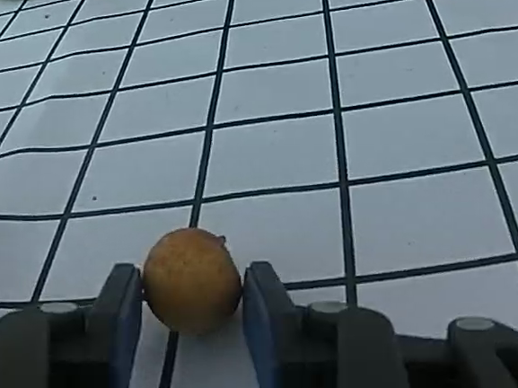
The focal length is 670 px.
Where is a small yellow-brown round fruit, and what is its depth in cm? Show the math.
Location: (191, 280)
Opposite edges: (168, 234), (212, 329)
Apparent span = √((212 − 168)² + (329 − 234)²) = 105 px
Physical span ≈ 2.3 cm
Distance from the camera = focal length × physical span ÷ apparent span = 670 × 2.3 ÷ 105 = 14.7 cm
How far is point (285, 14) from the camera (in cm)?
30.9
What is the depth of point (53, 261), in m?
0.209
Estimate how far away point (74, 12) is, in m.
0.382
